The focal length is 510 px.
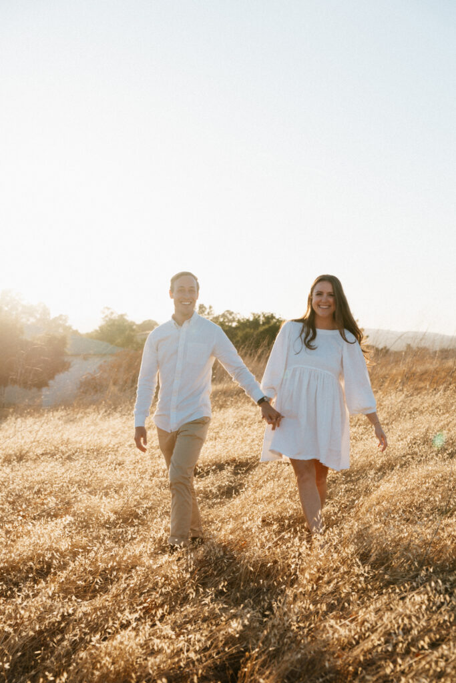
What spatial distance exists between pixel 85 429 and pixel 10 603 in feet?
17.7

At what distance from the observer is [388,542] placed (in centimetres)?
294

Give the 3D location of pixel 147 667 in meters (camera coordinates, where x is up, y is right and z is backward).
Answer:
(-1.30, -0.32, -2.02)

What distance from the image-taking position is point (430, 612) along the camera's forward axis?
7.30 ft

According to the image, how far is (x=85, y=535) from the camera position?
3795 millimetres

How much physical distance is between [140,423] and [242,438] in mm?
3035

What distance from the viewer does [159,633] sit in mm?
2197

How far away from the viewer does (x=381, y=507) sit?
3.61 meters

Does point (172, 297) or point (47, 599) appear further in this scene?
point (172, 297)

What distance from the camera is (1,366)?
1515cm

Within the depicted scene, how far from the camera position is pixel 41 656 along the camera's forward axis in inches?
89.4

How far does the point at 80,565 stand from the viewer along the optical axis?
305cm

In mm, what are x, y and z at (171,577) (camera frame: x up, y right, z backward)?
(-1270, -301, -2717)

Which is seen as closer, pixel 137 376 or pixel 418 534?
pixel 418 534

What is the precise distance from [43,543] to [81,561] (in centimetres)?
50

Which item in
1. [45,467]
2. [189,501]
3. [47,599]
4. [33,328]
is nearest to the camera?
[47,599]

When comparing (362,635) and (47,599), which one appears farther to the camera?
(47,599)

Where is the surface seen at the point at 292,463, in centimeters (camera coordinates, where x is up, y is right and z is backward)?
(-88, 46, -362)

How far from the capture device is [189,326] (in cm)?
373

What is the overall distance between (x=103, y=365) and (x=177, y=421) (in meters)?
12.2

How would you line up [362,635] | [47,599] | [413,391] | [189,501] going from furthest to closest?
[413,391] > [189,501] > [47,599] > [362,635]

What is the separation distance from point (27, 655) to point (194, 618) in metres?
0.77

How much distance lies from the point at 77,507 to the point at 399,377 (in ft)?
22.5
